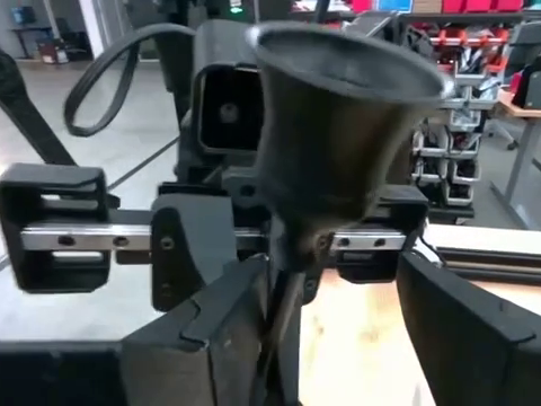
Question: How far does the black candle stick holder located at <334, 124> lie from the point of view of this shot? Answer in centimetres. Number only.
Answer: 6.9

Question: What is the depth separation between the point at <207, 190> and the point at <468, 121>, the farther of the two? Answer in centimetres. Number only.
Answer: 180.9

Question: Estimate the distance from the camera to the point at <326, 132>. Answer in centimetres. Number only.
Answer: 7.1

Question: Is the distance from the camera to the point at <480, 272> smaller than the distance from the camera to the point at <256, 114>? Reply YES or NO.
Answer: NO

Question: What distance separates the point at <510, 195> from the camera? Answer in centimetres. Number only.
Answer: 243.0

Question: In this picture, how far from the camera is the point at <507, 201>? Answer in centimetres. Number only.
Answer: 242.3

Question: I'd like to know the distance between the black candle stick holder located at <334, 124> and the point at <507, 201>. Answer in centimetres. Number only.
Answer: 286.8

